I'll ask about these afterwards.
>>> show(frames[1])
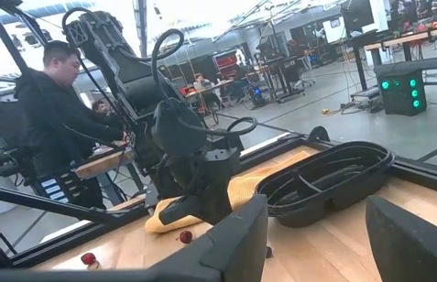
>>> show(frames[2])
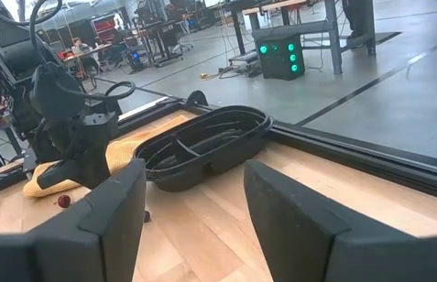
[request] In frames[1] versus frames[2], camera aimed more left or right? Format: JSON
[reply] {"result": "left"}
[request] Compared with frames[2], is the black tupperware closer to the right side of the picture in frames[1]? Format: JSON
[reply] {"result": "yes"}
